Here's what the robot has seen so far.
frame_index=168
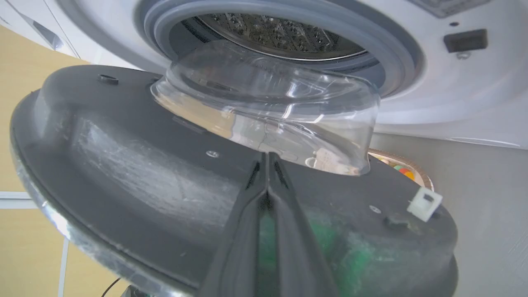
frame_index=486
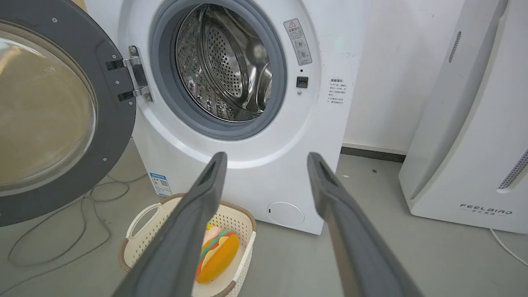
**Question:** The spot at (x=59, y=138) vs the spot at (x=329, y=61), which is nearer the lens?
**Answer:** The spot at (x=329, y=61) is closer.

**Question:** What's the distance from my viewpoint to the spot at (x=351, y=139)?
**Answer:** Close to 962 mm.

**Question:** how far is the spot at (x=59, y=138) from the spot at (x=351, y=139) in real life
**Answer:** I get 1006 mm.

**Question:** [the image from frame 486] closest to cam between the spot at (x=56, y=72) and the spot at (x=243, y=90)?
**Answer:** Closer: the spot at (x=56, y=72)

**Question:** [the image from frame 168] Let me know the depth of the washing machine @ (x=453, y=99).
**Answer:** I'd estimate 228 mm.

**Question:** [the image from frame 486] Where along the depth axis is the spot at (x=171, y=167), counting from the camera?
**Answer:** The depth is 652 mm.

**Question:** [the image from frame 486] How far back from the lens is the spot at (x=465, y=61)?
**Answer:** About 476 mm from the camera.

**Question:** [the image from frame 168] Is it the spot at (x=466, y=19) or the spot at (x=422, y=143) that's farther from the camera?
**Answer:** The spot at (x=422, y=143) is further away.

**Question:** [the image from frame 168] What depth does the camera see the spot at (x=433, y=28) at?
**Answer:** 130 mm.

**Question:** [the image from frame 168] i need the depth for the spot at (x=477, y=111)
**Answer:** About 226 mm from the camera.

